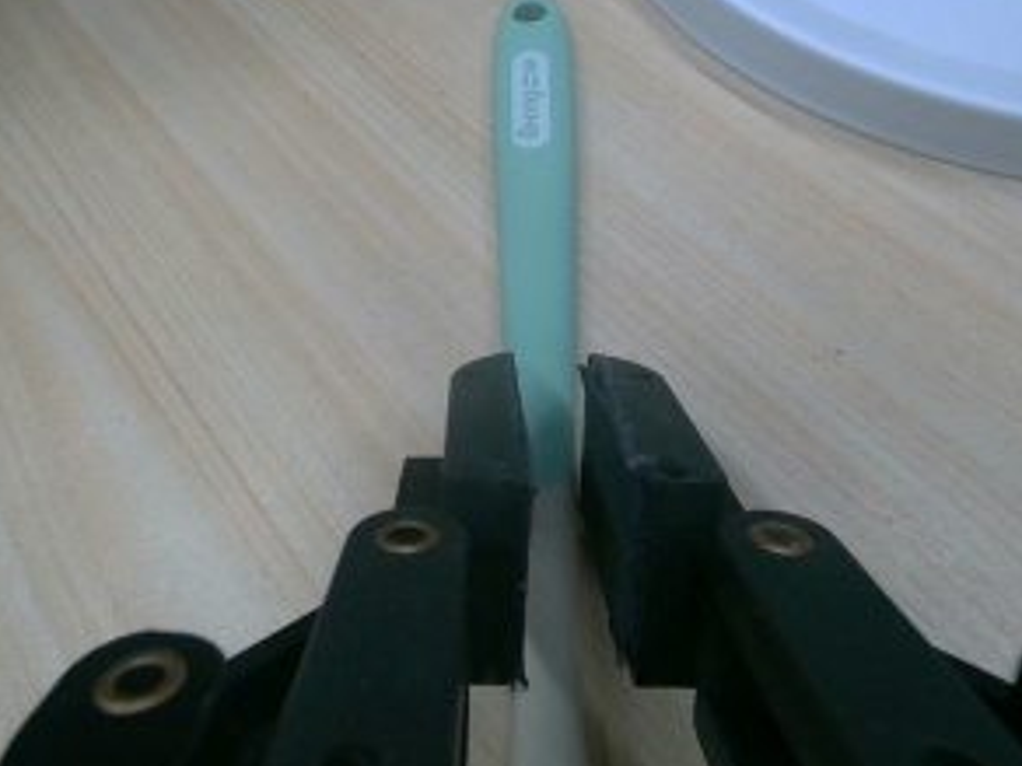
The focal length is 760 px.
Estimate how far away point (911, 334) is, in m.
0.119
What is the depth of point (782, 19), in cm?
13.5
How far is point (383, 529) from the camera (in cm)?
6.8
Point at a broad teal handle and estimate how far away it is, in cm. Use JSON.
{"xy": [533, 187], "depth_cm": 12.2}
